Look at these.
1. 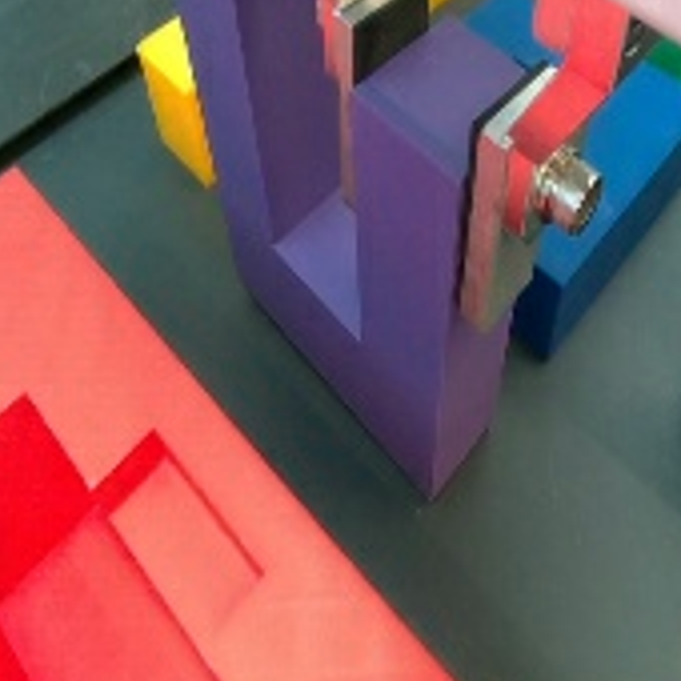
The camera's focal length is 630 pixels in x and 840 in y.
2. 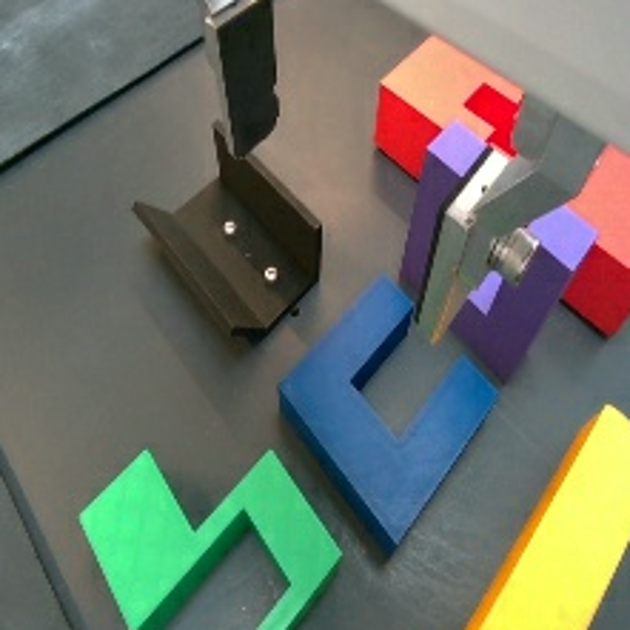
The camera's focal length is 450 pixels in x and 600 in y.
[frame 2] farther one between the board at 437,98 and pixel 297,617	board at 437,98
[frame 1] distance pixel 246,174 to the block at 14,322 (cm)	7
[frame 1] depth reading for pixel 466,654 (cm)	17
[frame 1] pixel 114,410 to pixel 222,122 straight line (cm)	8
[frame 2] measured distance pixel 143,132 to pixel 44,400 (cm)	21
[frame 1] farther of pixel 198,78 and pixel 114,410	pixel 198,78
